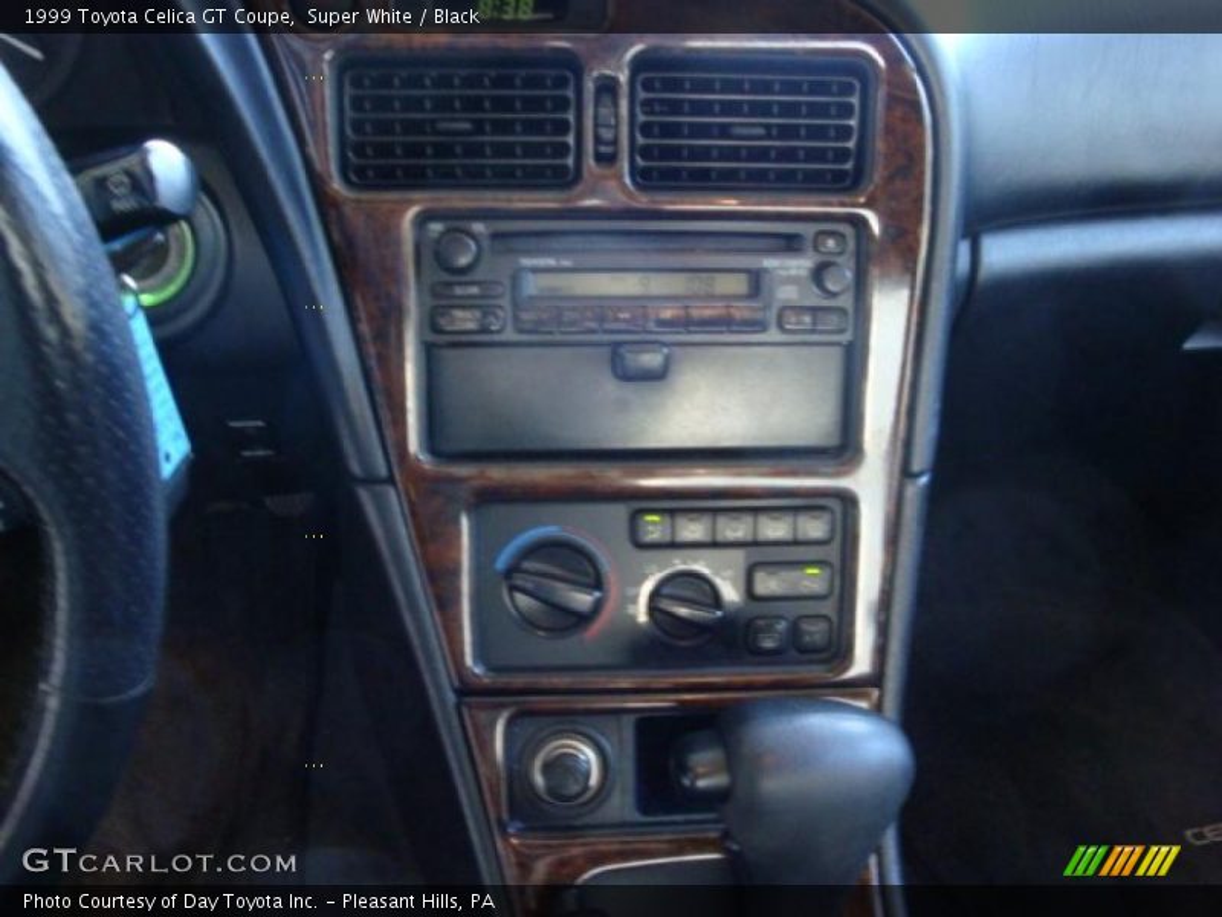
Q: Depth estimate for the car stereo head unit located at (634, 335), please. I need it in cm.
A: 103
Q: Check which of the dashboard storage compartment and the spot at pixel (1178, 236) is farther from the camera.
A: spot at pixel (1178, 236)
Q: I want to know how far the climate control panel located at (659, 586) is from the cd player slot located at (645, 243). I need it in cm.
A: 16
Q: How much is the distance from the gear shift lever located at (799, 787) to the car stereo head unit located at (634, 335)? I need it in cm.
A: 21
Q: Say the depth of the gear shift lever. I need it in cm.
A: 97
Q: How far is the spot at pixel (851, 499) from where the picture was taken? I need it in cm.
A: 107
